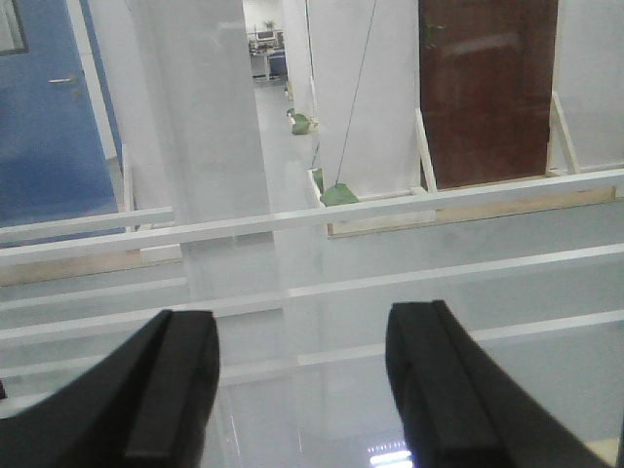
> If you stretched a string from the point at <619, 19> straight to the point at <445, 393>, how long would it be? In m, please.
0.38 metres.
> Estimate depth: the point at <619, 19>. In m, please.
0.35 metres.
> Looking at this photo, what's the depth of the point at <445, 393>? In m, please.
0.08 metres.
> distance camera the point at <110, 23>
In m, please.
0.37 metres.
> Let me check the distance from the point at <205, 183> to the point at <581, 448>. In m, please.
0.31 metres.
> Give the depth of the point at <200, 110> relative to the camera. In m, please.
0.34 metres.
